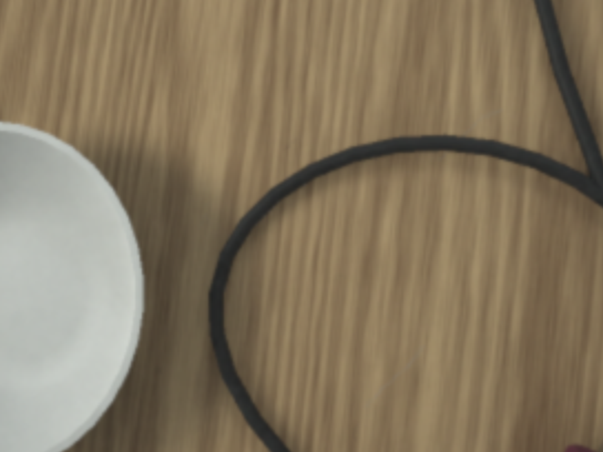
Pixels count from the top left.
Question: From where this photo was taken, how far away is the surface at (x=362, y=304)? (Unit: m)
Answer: 0.230 meters

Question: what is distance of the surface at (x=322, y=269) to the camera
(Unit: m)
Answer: 0.234 meters

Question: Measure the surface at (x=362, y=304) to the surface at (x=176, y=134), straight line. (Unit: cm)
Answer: 10.0 centimeters

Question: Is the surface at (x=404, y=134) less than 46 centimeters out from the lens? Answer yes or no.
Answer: yes

